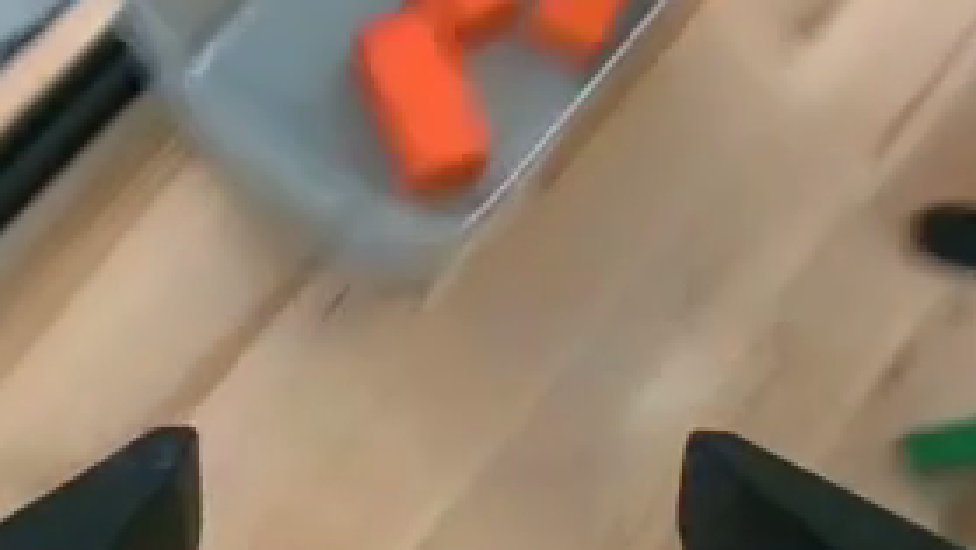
* **true length of the orange block at pixel 425,99 (millimeters):** 66
* **the orange block at pixel 425,99_width (millimeters):** 35
